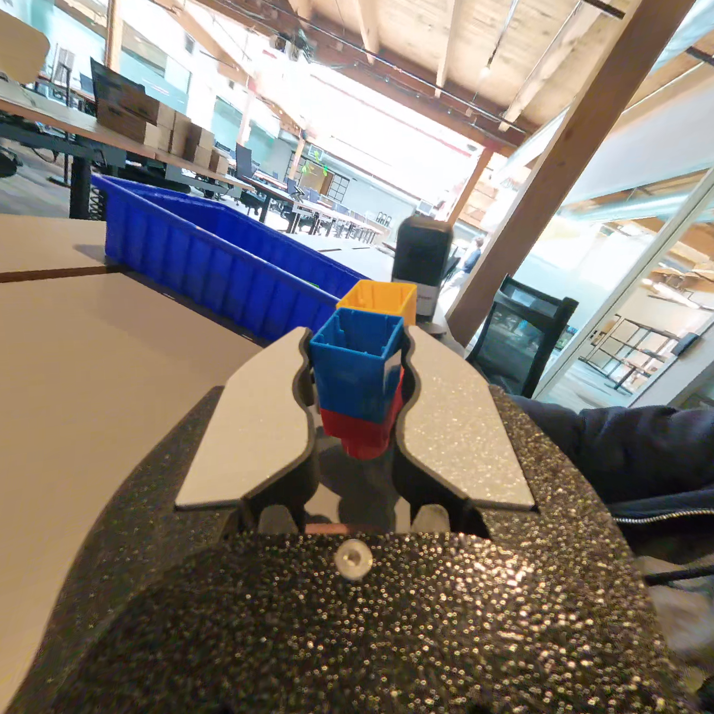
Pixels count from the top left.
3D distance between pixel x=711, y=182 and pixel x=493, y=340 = 2.5 m
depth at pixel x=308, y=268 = 0.6 m
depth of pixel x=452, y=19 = 3.3 m
